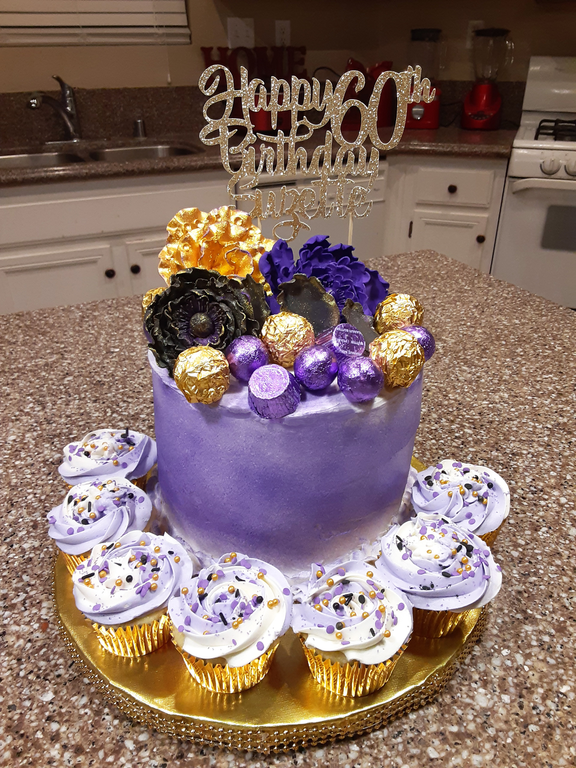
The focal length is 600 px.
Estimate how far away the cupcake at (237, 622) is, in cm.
34.8
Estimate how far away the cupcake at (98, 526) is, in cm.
41.4
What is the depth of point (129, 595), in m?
0.340
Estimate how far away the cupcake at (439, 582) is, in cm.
37.8
